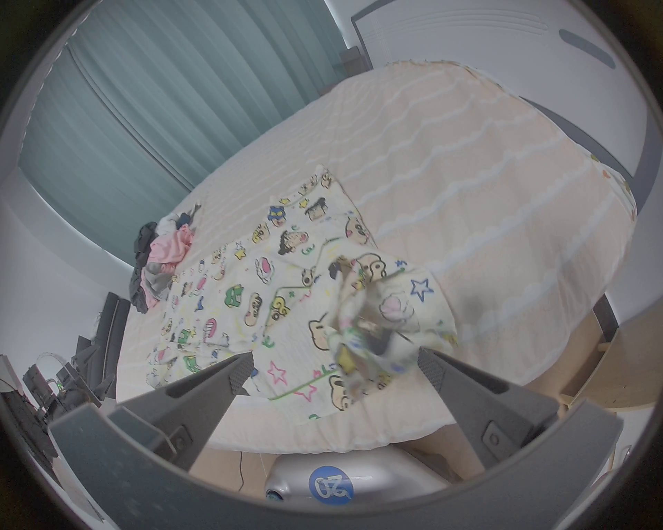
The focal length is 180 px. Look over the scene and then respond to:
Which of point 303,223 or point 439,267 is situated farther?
point 303,223

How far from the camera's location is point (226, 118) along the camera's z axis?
100.5cm

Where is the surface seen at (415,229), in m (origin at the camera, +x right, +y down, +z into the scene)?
(0.106, -0.045, 0.209)

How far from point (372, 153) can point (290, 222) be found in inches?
8.39

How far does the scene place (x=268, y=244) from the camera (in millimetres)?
324

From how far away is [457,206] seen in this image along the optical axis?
0.625 ft

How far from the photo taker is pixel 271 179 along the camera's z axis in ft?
1.532

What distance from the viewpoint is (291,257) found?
280 millimetres

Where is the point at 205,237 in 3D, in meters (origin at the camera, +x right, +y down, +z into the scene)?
(-0.399, -0.088, 0.492)

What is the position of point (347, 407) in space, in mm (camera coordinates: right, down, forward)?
(16, 143, 151)

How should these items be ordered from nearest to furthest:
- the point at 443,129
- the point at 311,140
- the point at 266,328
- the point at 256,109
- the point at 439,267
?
the point at 439,267, the point at 266,328, the point at 443,129, the point at 311,140, the point at 256,109

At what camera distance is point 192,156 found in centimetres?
111.6

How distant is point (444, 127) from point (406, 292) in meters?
0.304

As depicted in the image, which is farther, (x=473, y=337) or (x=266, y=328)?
(x=266, y=328)

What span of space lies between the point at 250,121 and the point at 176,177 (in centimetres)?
82.1

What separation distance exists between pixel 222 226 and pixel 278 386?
1.495ft

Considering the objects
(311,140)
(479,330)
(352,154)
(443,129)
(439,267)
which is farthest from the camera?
(311,140)

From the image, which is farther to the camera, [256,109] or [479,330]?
[256,109]

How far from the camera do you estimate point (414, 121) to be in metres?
0.271

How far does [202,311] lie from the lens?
308mm

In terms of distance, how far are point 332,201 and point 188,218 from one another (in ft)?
2.467

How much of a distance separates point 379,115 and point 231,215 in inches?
18.76

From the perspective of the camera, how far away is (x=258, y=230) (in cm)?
35.4
